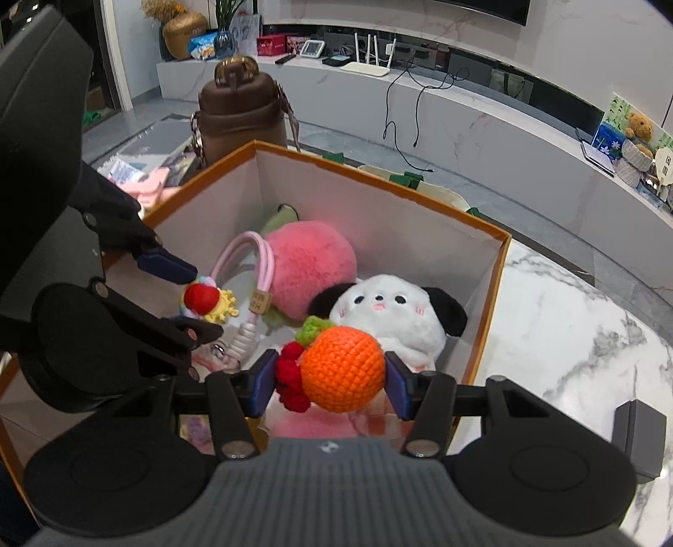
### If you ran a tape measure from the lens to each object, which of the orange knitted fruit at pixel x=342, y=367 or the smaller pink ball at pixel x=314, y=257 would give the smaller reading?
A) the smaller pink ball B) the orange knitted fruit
B

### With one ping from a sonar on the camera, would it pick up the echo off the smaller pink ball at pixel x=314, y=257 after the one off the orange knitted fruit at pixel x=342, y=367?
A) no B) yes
B

